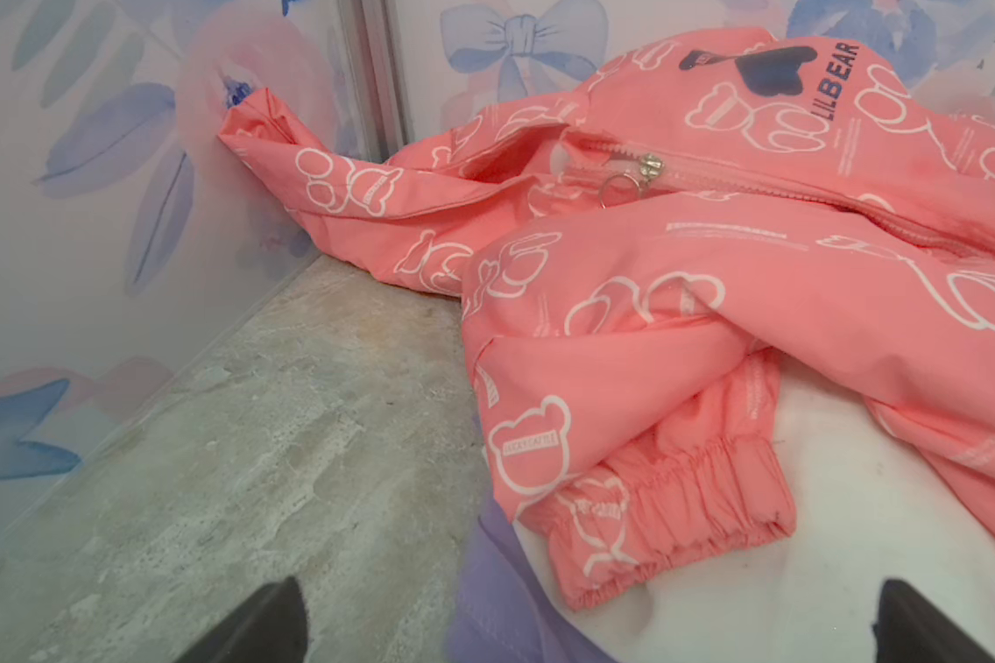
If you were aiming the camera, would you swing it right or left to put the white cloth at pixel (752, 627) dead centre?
right
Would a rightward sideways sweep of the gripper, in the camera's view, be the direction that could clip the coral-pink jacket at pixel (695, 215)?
yes
